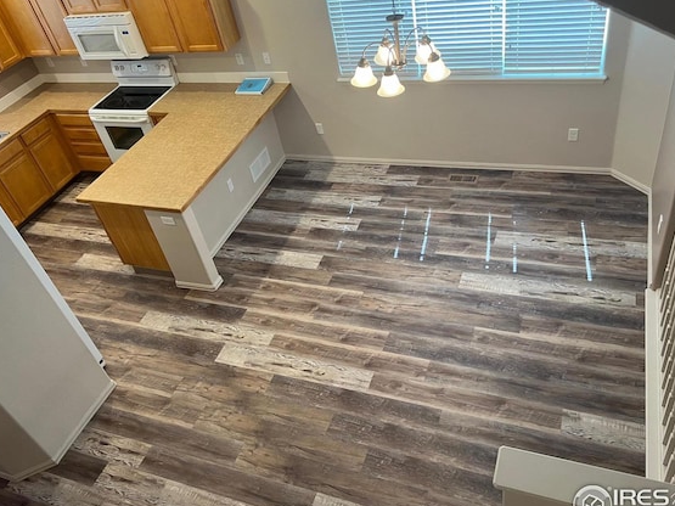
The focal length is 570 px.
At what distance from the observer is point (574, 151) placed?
4900 mm

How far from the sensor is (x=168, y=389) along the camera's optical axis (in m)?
4.01

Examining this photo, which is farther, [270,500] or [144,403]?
[144,403]

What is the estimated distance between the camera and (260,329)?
14.1ft

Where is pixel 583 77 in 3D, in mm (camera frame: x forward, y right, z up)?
(4443, 1931, 1383)

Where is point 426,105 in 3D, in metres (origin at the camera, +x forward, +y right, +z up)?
(5.11, 0.80, 1.34)

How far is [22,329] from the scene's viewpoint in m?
3.38

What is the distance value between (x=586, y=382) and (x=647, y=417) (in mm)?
382

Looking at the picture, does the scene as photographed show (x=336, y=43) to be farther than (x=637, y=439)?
Yes

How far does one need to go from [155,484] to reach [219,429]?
1.60ft

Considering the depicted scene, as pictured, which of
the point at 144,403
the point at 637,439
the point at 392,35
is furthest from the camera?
the point at 392,35

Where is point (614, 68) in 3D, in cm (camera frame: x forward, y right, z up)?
(433, 212, 141)

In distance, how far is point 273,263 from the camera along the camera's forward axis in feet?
15.8

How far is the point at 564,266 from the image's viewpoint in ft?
13.9

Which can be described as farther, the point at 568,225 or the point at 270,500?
the point at 568,225

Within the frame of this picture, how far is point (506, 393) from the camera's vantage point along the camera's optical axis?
3553 mm

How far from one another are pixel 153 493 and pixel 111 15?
4105mm

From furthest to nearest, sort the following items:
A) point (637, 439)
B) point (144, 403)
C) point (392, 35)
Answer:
point (392, 35) > point (144, 403) > point (637, 439)

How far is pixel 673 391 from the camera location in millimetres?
2768

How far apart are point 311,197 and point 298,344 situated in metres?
1.79

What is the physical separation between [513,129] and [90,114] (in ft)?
13.2

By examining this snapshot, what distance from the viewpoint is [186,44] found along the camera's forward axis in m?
5.16

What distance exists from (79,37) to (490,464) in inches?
203
